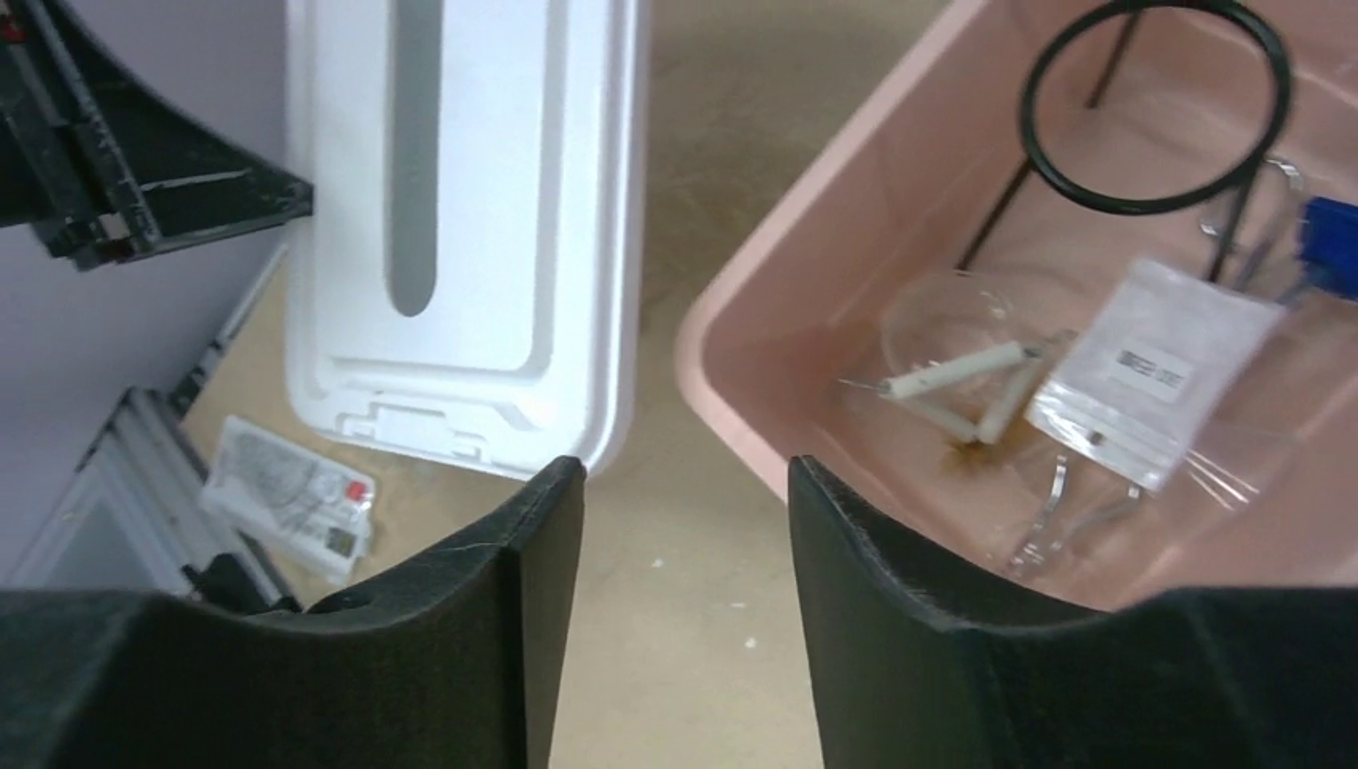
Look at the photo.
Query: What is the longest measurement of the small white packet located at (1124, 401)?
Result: About 9.1 centimeters.
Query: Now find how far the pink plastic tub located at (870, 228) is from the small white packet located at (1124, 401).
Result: About 13.0 centimeters.
